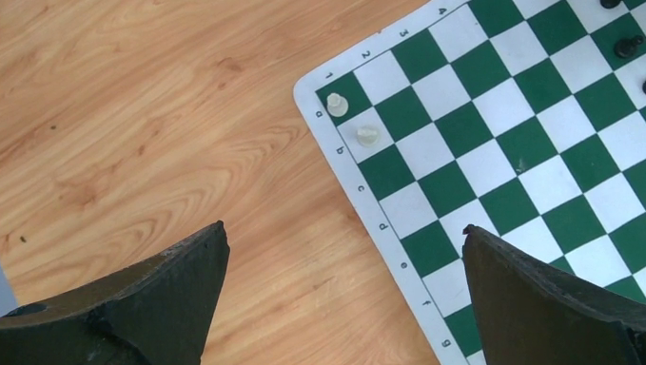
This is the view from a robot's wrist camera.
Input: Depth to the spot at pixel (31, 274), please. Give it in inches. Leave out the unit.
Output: 15.9
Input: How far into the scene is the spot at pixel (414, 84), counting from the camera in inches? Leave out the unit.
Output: 13.7
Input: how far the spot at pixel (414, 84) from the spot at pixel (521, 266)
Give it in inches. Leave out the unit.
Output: 10.7
